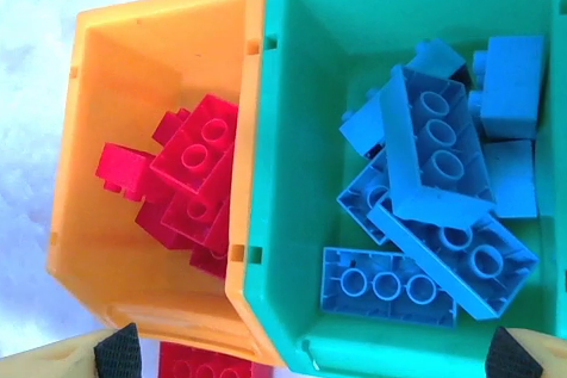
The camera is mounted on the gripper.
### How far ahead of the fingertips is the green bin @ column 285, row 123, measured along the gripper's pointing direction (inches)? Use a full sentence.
Along the gripper's pointing direction, the green bin @ column 285, row 123 lies ahead of the fingertips by 4.7 in.

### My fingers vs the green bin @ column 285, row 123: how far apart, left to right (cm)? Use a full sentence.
The side-to-side move that centers the gripper on the green bin @ column 285, row 123 is 1.0 cm left.

